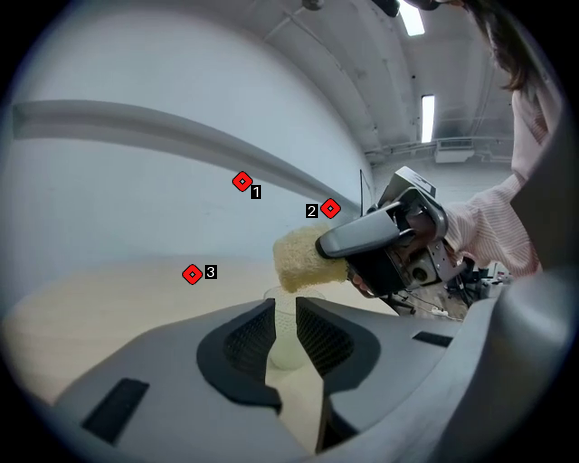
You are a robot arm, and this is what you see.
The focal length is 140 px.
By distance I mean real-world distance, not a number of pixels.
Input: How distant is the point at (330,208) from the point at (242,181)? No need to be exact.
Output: Roughly 123 cm.
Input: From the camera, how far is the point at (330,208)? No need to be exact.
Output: Roughly 174 cm.
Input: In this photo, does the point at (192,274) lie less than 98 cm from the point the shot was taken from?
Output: Yep.
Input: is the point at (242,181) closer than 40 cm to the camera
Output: Nope.
